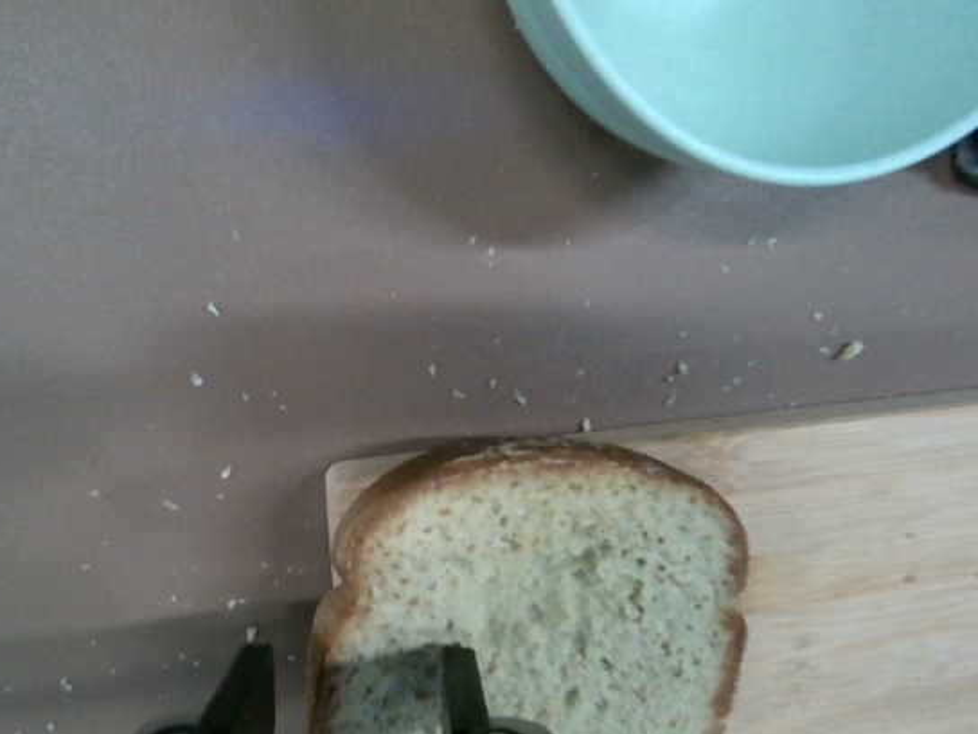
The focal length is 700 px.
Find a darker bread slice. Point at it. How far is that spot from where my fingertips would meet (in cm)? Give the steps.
Where the fingertips would meet: pixel (361, 688), depth ≈ 16.4 cm
Darker bread slice: pixel (585, 565), depth ≈ 16.0 cm
Ahead = object depth − fingertip depth = 16.0 − 16.4 = -0.4 cm
Right of the fingertips ≈ 5.2 cm
Down from the fingertips ≈ -3.0 cm
Distance = √(ahead² + right² + down²) = √((-0.4)² + 5.2² + (-3.0)²) = 6.0 cm
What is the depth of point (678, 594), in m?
0.167
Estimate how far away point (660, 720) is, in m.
0.175
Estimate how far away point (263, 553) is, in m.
0.177
